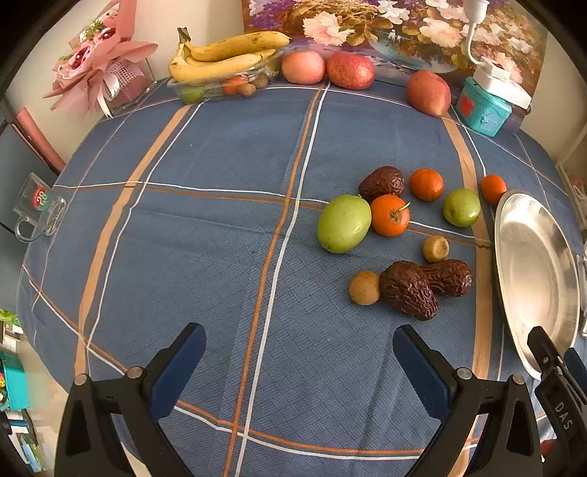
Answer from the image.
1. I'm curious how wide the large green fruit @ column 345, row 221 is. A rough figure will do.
roughly 38 millimetres
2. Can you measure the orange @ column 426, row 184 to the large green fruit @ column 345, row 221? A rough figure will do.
About 100 millimetres apart.
